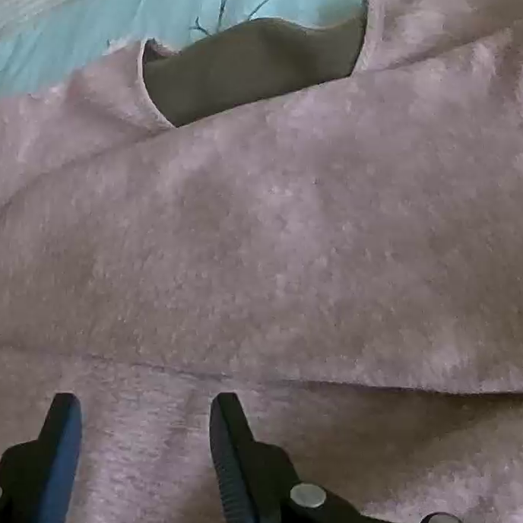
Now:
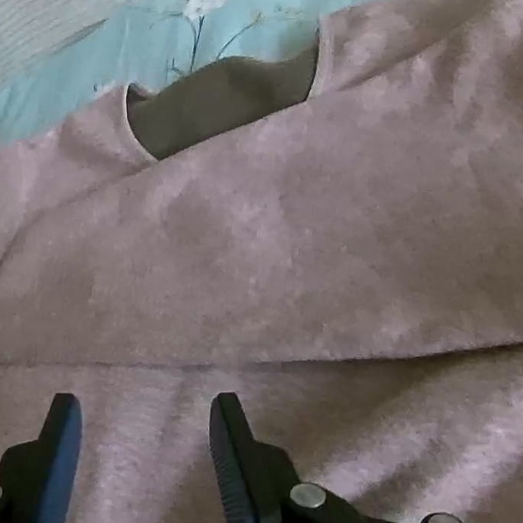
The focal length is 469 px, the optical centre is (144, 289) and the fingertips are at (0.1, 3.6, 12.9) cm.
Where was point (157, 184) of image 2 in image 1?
[174, 154]
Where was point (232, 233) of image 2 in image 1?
[258, 220]
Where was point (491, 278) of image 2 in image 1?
out of view
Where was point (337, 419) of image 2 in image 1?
[371, 457]
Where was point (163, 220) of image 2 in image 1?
[178, 196]
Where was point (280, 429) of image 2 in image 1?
[303, 456]
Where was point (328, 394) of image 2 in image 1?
[360, 422]
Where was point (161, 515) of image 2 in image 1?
out of view
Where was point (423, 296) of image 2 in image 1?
[479, 322]
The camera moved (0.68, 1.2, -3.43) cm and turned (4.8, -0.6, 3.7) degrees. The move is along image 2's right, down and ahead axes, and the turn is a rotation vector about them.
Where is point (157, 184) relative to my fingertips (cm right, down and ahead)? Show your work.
Match in image 1: (174, 154)
Lens distortion: small
Without the rotation = (174, 154) rotated by (-4.8, 0.6, -3.7) degrees = (171, 194)
Parallax in x = 171 - 157 = 14 px
Pixels from centre = 171 - 144 = 27 px
Depth = (focal length * move right - pixels from centre * move ahead) / parallax = (469 * 0.68 - 27 * (-3.43)) / 14 = (318.92 - (-92.61)) / 14 = 411.53 / 14 = 29.4 cm
Right of the camera = (x - centre x) * depth / focal length = (157 - 144) * 29.4 / 469 = 0.8 cm
Down from the camera = (y - centre y) * depth / focal length = (184 - 289) * 29.4 / 469 = -6.6 cm
From the fingertips = (right, down, depth) - fingertips = (0.8, -6.6, 29.4) - (0.1, 3.6, 12.9) = (0.7, -10.2, 16.5) cm
Between the fingers? no
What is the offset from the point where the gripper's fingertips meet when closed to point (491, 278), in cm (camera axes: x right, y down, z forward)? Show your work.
Match in image 1: out of view, so can't triangulate
Estimated depth ≈ 14.7 cm
Right of the camera ≈ 13.6 cm
Down from the camera ≈ -0.4 cm
From the fingertips = (right, down, depth) - fingertips = (13.6, -0.4, 14.7) - (0.1, 3.6, 12.9) = (13.5, -4.0, 1.8) cm
Between the fingers? no
